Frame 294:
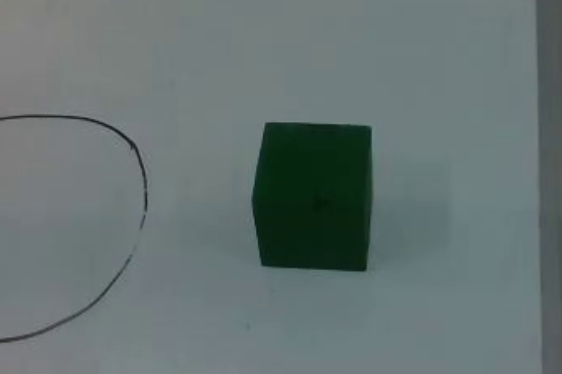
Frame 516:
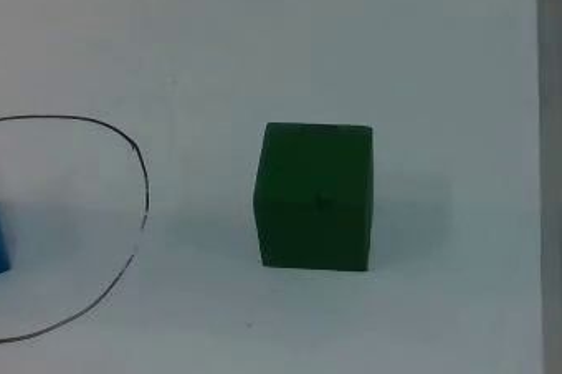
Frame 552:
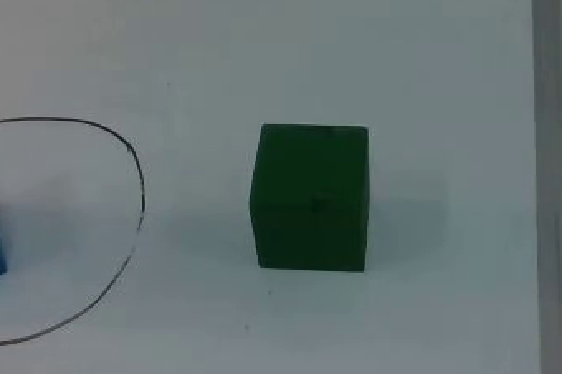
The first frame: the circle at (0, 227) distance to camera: 491 mm
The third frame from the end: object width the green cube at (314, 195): 50 mm
